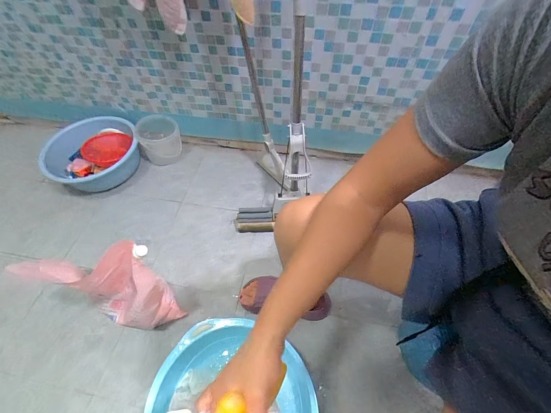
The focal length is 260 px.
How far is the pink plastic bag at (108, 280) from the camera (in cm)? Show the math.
Endpoints: (6, 269), (186, 314)
Real size ≈ 46.7 cm
Size in the image = √((186 − 6)² + (314 − 269)²) = 186 px
Depth = focal length × real size ÷ size in the image = 260 × 46.7 ÷ 186 = 65.3 cm
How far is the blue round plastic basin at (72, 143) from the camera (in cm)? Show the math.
Endpoints: (38, 157), (140, 157)
Real size ≈ 42.4 cm
Size in the image = 140 − 38 = 102 px
Depth = focal length × real size ÷ size in the image = 260 × 42.4 ÷ 102 = 108.1 cm
